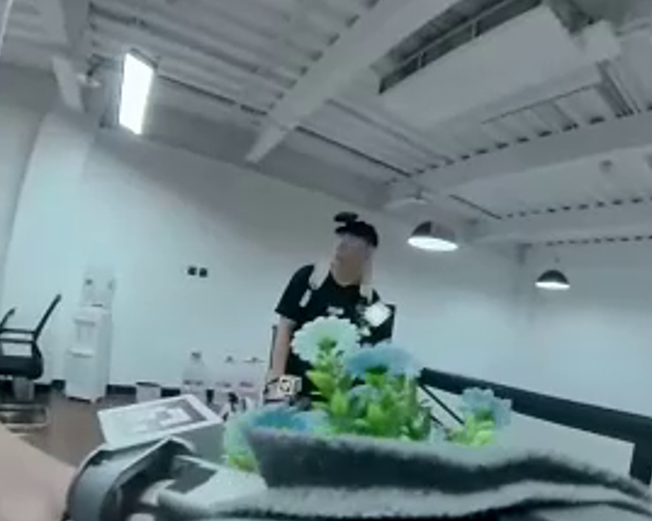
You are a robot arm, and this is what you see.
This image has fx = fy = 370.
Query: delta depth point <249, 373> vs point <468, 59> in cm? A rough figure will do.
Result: About 213 centimetres
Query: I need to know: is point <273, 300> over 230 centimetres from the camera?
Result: Yes
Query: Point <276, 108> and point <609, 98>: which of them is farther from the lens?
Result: Point <276, 108>
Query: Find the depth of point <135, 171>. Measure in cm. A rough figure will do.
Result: About 393 centimetres
